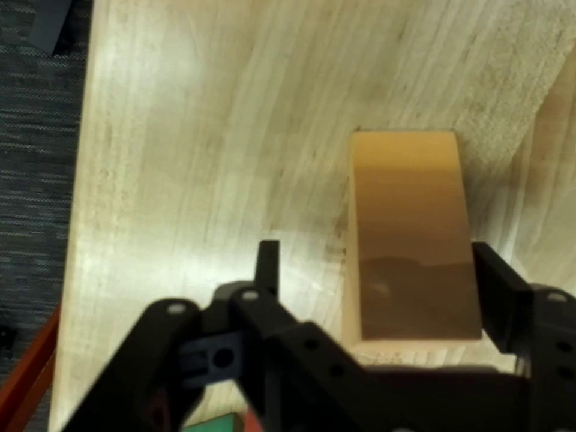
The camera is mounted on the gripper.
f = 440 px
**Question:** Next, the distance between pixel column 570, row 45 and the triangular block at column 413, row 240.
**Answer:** 8.4 centimeters

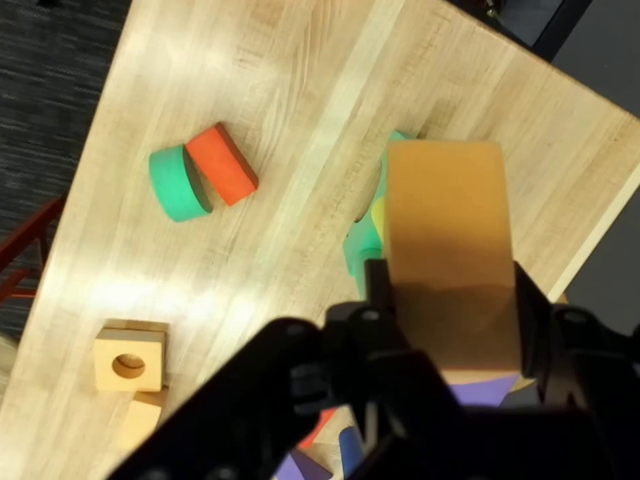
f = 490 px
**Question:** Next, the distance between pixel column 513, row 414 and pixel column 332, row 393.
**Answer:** 4.3 centimeters

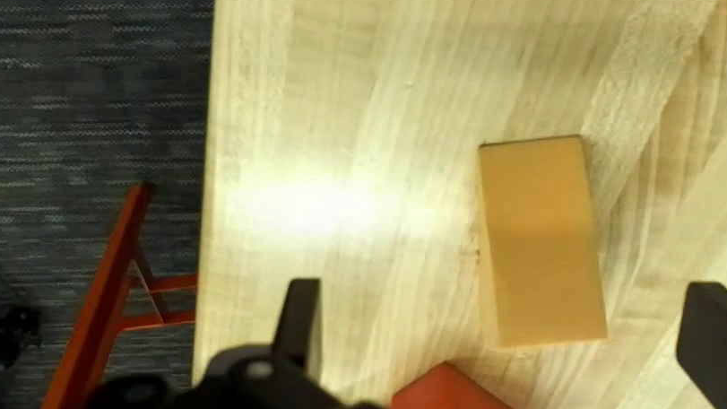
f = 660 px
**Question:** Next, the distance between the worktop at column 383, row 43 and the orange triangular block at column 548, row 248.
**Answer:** 9.1 centimeters

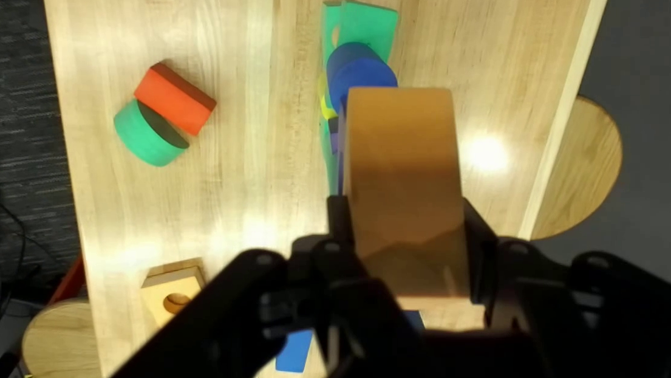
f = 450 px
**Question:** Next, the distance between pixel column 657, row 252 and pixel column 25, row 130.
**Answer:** 226.2 centimeters

